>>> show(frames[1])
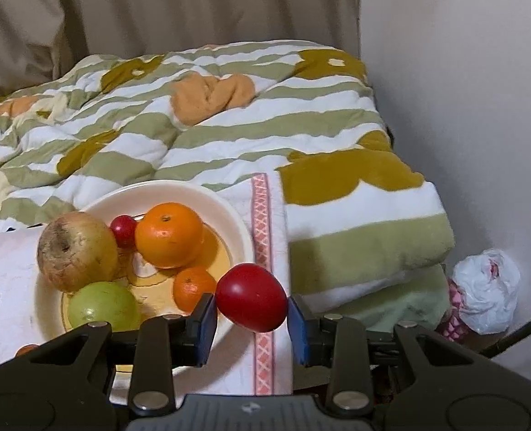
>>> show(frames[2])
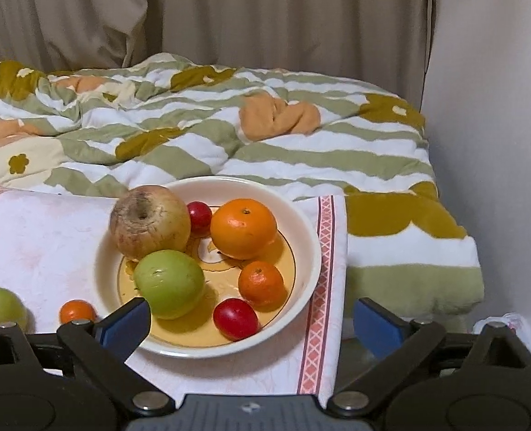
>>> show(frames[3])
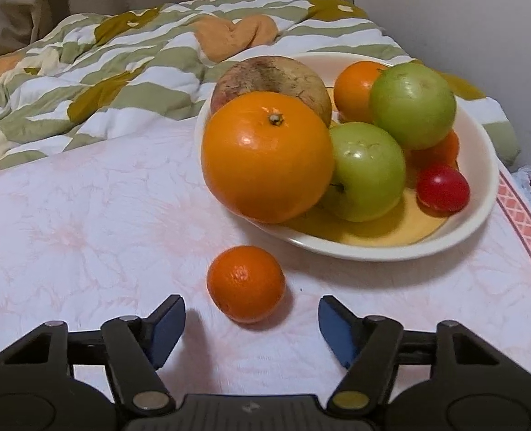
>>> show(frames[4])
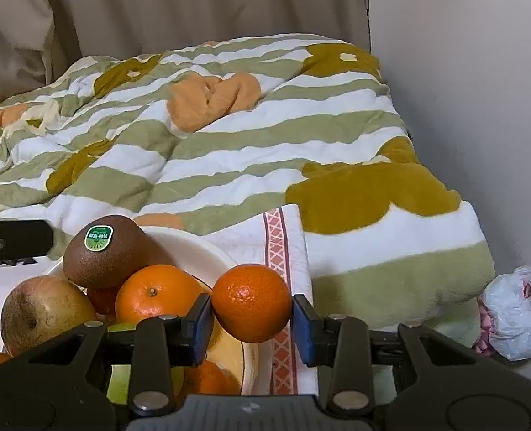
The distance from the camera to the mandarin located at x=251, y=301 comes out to 0.129 m.
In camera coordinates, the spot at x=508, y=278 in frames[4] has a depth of 0.477 m.
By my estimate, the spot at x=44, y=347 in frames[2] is 0.076 m from the camera.
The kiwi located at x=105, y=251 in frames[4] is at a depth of 0.198 m.
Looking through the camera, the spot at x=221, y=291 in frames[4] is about 0.135 m away.
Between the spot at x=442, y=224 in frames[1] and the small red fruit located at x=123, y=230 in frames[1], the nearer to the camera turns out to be the small red fruit located at x=123, y=230 in frames[1].
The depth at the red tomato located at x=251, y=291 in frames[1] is 0.135 m.
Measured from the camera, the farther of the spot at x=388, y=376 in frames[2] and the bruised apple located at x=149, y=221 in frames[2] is the bruised apple located at x=149, y=221 in frames[2].
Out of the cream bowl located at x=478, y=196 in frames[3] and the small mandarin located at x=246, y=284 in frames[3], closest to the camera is the small mandarin.
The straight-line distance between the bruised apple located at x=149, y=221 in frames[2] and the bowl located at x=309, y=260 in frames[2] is 0.136 m.
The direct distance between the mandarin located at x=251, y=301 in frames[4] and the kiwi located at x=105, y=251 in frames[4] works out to 0.118 m.
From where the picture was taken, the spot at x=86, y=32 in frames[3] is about 0.843 m away.
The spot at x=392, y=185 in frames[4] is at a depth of 0.396 m.
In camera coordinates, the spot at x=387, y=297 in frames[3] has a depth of 0.170 m.
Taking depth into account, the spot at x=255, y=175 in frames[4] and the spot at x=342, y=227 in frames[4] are 0.201 m apart.
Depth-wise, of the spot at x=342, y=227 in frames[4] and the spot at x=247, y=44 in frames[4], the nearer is the spot at x=342, y=227 in frames[4].
